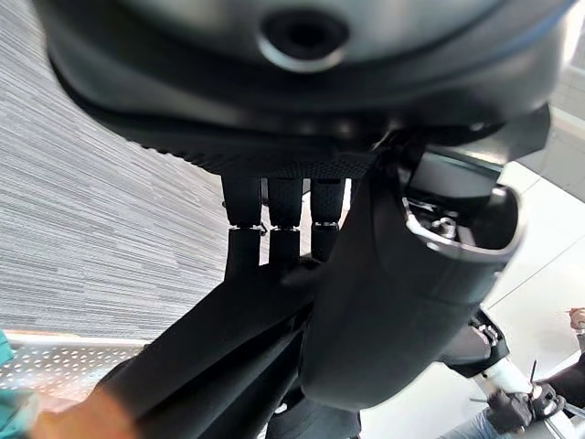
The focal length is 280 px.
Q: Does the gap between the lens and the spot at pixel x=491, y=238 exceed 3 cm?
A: yep
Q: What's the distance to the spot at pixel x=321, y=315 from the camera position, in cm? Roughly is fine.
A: approximately 8 cm
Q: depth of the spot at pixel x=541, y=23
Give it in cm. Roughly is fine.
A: approximately 4 cm
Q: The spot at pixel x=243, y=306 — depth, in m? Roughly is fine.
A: approximately 0.11 m
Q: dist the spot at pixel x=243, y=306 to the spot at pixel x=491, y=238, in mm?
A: approximately 84 mm
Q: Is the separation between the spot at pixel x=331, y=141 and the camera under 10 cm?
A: yep
